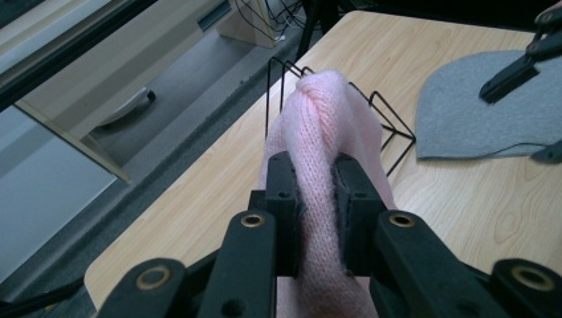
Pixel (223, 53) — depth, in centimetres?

192.5 centimetres

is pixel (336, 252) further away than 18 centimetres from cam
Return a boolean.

false

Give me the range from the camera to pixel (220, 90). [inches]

66.3 inches

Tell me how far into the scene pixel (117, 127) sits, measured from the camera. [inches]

70.2 inches

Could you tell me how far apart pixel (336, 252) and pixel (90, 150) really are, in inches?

58.5 inches

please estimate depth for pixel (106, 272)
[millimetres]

464 millimetres

